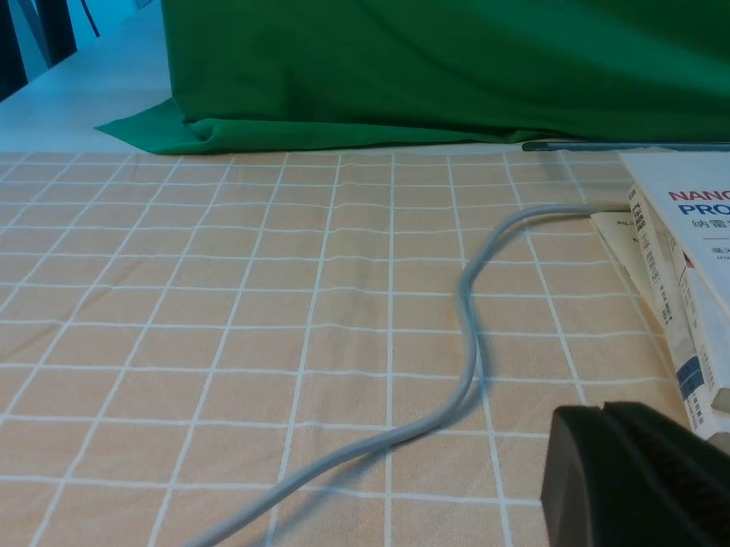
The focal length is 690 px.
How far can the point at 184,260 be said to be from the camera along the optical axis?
42.5cm

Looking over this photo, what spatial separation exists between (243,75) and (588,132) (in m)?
0.287

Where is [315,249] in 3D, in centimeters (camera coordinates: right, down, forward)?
(-3.2, -1.5, 43.6)

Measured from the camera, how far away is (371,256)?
430 millimetres

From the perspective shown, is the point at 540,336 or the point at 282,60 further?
the point at 282,60

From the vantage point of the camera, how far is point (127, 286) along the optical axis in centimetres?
40.2

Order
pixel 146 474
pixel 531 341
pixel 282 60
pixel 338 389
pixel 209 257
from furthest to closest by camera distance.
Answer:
pixel 282 60
pixel 209 257
pixel 531 341
pixel 338 389
pixel 146 474

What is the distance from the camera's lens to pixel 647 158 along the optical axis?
0.465 m

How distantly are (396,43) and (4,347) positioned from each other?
0.364 m

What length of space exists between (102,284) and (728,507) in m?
0.376

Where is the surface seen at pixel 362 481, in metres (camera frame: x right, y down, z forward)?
(-0.001, 0.087, 0.285)

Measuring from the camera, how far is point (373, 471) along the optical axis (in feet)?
0.949

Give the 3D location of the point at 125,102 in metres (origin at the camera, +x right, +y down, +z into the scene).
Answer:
(-0.226, -0.162, 0.647)

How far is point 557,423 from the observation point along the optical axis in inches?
4.45

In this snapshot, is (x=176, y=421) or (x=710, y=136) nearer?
(x=176, y=421)

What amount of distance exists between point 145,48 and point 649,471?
809mm

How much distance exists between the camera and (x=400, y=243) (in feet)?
1.456

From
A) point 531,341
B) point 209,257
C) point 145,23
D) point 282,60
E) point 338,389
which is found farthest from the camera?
point 145,23

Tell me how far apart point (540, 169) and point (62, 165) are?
371 mm

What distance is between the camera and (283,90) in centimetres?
56.5

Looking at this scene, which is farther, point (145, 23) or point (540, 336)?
point (145, 23)

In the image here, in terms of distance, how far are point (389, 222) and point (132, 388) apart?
0.208m

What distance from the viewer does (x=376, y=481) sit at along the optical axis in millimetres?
286
